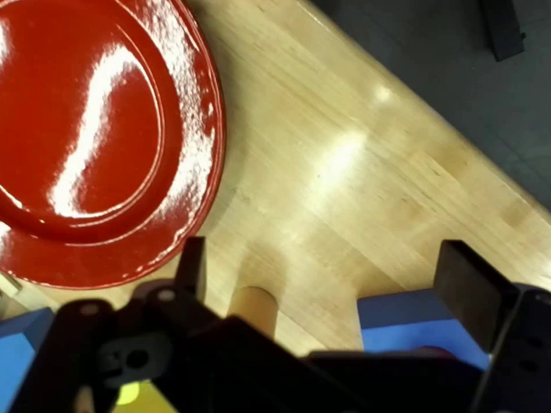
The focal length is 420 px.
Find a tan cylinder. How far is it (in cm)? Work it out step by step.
Location: (253, 304)
Edges: (233, 294), (276, 318)
Apparent size = √((276 − 233)² + (318 − 294)²) = 49 px
True size ≈ 3.7 cm
Distance = focal length × true size ÷ apparent size = 420 × 3.7 ÷ 49 = 31.7 cm
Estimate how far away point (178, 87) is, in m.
0.268
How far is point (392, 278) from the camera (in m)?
0.303
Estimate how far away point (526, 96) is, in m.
1.011
